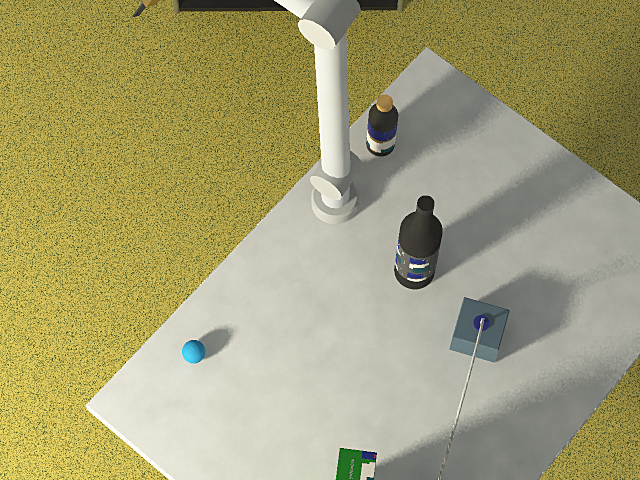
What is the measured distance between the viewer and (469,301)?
10.054ft

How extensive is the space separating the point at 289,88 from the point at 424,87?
799mm

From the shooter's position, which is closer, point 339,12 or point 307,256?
point 339,12

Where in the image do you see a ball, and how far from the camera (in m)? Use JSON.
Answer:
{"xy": [193, 351], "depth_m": 3.045}

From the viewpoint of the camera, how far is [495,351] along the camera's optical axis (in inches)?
119.49

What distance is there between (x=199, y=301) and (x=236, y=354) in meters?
0.125

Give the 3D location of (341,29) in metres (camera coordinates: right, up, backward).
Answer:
(0.033, 0.323, -2.591)

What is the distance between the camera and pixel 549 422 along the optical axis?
3045mm

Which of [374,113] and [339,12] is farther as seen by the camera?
[374,113]

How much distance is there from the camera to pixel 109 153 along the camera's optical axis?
3985mm

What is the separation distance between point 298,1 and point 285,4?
1.34 inches

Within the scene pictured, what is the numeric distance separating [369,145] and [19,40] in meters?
1.236

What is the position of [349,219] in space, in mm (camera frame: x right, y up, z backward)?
(56, 39, -3193)

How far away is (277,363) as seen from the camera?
3082 mm

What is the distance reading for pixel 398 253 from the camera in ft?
10.021

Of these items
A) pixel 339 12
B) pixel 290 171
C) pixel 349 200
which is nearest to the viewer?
pixel 339 12

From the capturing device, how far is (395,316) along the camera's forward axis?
312.2 centimetres

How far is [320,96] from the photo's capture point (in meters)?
2.803
